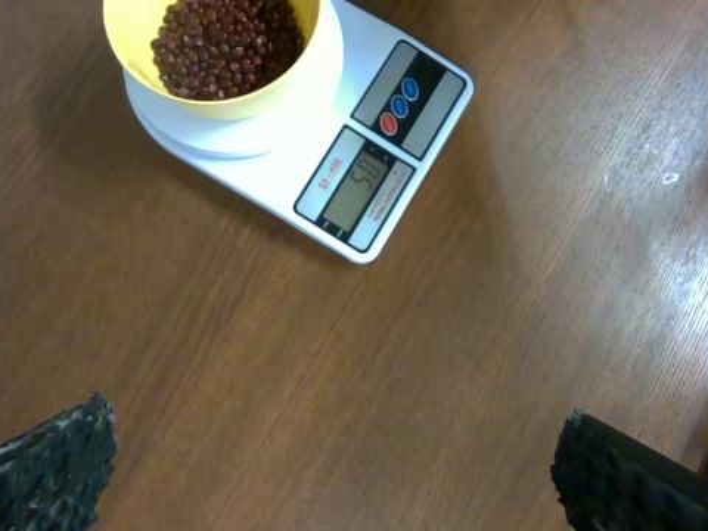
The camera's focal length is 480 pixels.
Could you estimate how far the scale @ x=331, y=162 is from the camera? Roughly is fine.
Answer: 311 millimeters
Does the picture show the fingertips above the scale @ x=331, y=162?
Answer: no
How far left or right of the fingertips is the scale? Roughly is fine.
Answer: left by 7 millimeters
